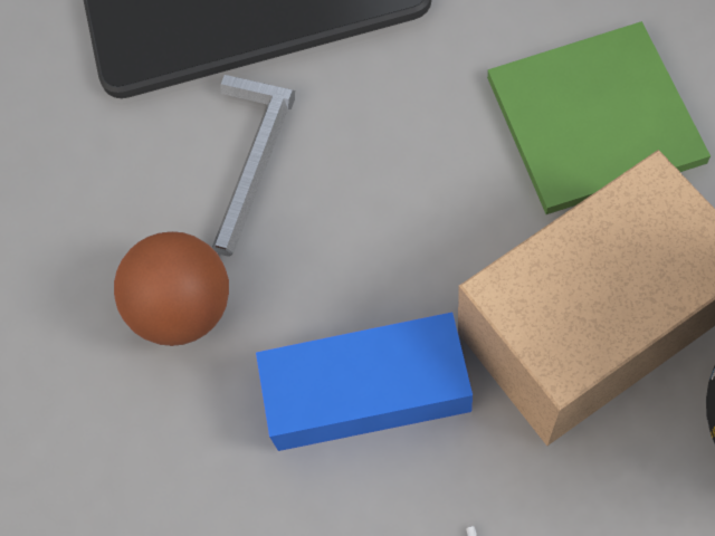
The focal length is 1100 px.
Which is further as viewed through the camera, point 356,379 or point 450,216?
point 450,216

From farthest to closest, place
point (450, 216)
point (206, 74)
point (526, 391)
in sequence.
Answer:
point (206, 74) → point (450, 216) → point (526, 391)

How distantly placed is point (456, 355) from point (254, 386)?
79 millimetres

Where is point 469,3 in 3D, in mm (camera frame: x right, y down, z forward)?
(48, -114, 477)

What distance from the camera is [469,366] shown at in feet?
1.358

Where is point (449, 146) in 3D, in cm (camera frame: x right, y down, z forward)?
(3.7, -4.9, 45.1)

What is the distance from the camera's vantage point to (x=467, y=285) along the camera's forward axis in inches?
14.70

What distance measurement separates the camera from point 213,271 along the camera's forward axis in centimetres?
40.1

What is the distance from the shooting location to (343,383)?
392 mm

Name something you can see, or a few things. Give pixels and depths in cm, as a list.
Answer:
- hex key (255, 156): 44.6 cm
- ball (171, 288): 39.1 cm
- box (604, 295): 36.8 cm
- tile (593, 114): 44.4 cm

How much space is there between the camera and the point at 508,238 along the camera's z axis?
43.3cm

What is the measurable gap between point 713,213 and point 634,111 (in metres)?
0.081

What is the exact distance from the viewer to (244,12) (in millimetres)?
474

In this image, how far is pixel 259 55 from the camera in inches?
18.41

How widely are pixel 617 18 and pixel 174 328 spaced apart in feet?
0.748

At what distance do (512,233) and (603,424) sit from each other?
0.269ft

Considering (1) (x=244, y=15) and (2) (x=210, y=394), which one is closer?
(2) (x=210, y=394)

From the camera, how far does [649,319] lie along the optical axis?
1.194 feet
